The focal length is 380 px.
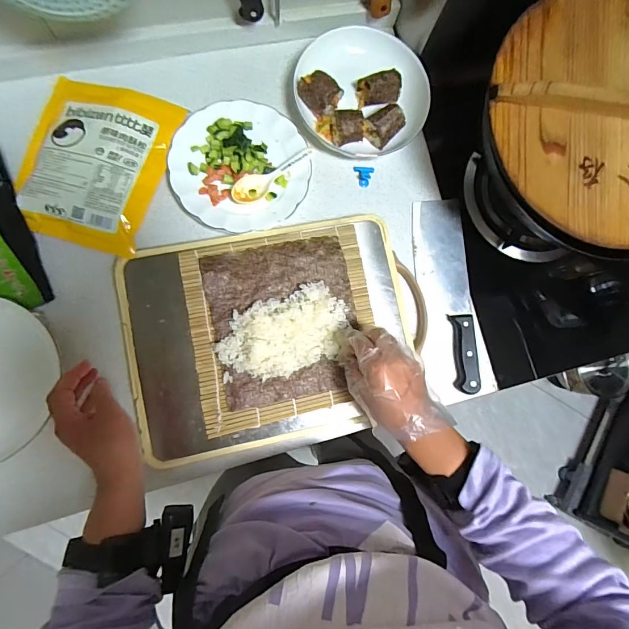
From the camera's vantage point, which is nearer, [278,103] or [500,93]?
[500,93]

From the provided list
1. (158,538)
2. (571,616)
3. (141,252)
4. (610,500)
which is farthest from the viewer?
(610,500)

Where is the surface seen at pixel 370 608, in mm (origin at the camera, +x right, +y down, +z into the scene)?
(40, 212, 271)

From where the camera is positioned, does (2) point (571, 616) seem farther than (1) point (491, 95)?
No

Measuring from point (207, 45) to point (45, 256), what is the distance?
1.240 ft

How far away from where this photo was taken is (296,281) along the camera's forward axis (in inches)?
19.70

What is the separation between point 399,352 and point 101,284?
1.287 ft

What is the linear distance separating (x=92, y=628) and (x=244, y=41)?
697 mm

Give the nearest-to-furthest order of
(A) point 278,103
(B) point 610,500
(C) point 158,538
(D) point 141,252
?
(C) point 158,538, (D) point 141,252, (A) point 278,103, (B) point 610,500

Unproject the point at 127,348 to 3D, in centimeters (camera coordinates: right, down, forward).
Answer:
(-23.7, 4.4, 47.8)

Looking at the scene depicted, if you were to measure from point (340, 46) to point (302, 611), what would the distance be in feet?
2.127

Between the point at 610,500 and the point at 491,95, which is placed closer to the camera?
the point at 491,95

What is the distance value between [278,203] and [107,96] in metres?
0.268

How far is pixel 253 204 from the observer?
20.63 inches

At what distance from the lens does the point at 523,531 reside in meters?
0.321

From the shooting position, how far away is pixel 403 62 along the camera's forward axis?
1.790 feet

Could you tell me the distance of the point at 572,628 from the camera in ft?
0.959

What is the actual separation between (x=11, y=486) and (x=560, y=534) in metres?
0.606

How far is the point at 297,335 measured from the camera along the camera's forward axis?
47.7cm

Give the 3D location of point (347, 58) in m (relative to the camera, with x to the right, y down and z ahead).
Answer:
(0.047, -0.370, 0.545)

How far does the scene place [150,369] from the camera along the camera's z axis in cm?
47.7

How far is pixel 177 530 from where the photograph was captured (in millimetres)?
364

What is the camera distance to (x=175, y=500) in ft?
2.124
